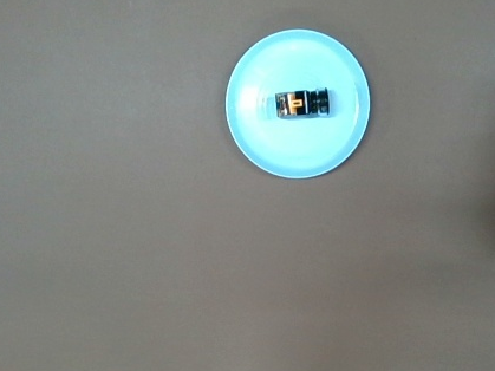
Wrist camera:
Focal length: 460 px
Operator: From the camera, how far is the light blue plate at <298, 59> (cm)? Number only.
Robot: 58.6
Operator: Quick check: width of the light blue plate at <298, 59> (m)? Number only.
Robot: 0.185
